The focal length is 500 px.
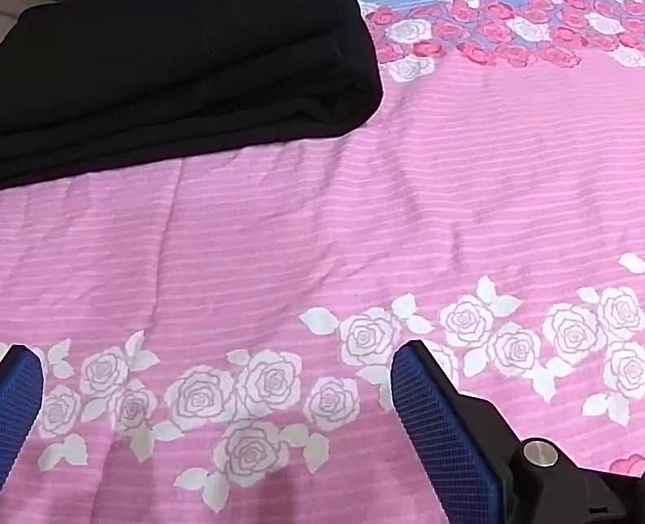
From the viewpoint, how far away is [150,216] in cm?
24.5

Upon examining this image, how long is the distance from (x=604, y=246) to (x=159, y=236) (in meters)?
0.21

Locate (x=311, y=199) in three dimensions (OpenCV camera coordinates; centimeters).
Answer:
(-0.5, -3.0, 24.2)

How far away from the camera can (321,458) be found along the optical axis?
0.16 metres

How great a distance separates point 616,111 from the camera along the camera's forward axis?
0.900ft

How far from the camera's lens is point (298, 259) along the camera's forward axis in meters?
0.22

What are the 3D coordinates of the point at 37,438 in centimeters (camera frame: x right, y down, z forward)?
(-10.5, 7.1, 16.3)

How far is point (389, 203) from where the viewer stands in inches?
9.32

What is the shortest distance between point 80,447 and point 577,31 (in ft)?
1.43

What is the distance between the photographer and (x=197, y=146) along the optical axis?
272 mm

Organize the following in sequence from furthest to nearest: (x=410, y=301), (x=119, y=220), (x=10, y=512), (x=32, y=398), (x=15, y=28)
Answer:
(x=15, y=28) > (x=119, y=220) > (x=410, y=301) > (x=10, y=512) > (x=32, y=398)

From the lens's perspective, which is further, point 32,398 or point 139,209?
point 139,209

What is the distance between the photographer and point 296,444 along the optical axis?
162 mm

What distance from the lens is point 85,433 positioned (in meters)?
0.17

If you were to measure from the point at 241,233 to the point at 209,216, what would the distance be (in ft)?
0.07

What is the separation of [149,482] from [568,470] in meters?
0.13

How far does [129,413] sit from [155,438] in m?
0.02

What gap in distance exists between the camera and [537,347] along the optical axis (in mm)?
177

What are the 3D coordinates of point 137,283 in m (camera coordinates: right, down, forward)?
(-0.083, 0.010, 0.215)

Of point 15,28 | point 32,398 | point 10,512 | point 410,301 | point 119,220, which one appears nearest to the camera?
point 32,398

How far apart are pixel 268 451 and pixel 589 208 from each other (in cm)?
18.2

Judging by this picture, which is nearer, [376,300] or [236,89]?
[376,300]

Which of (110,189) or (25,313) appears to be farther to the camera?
(110,189)
